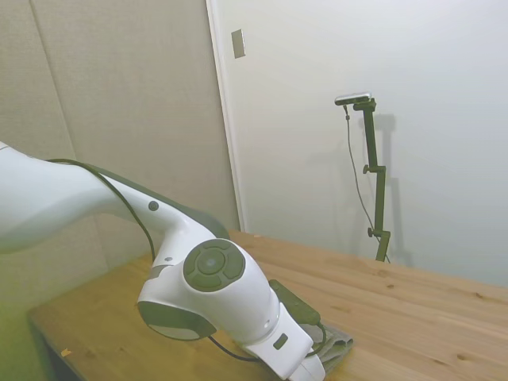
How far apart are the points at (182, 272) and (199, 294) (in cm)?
3.4
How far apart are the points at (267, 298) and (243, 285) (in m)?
0.058
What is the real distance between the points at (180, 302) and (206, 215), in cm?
13.9
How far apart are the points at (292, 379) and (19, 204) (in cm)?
38.1
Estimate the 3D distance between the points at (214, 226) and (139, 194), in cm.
11.7
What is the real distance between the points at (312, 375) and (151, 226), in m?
0.307
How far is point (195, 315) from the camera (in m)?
0.370
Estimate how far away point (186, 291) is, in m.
0.353
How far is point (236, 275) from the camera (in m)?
0.342
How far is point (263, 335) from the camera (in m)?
0.407
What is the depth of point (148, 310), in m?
0.384
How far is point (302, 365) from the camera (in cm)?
41.4
